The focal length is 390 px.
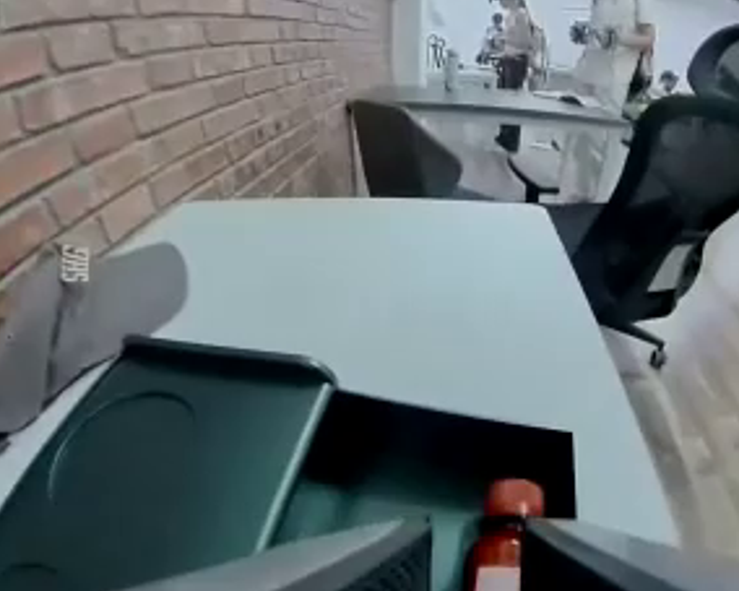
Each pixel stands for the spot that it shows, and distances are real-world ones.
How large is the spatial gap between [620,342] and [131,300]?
1583 millimetres

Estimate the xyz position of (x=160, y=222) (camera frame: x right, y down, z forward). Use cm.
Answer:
(-34.0, -11.9, 63.1)

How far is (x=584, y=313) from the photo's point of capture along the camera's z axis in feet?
1.11

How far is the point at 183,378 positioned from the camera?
219 millimetres

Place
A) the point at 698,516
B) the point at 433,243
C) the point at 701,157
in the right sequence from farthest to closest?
1. the point at 698,516
2. the point at 701,157
3. the point at 433,243

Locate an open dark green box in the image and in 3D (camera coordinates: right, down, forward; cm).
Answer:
[136,469], at (-11.6, 8.0, 17.5)

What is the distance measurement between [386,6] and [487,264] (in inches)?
103.57

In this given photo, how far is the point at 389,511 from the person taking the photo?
0.21 meters

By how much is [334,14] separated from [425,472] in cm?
169.1

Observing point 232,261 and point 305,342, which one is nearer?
point 305,342

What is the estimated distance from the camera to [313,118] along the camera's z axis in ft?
4.35

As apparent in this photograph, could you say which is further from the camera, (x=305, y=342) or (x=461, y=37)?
(x=461, y=37)

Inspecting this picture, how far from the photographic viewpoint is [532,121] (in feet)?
5.01

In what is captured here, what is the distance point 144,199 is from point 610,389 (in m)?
0.68

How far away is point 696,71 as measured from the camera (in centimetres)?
52.4

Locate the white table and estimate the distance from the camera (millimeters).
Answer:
(381, 303), 388 millimeters

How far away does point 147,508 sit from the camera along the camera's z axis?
6.24 inches

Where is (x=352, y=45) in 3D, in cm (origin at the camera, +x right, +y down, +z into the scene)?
(-12.0, -113.7, 168.9)

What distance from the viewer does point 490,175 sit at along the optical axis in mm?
3331
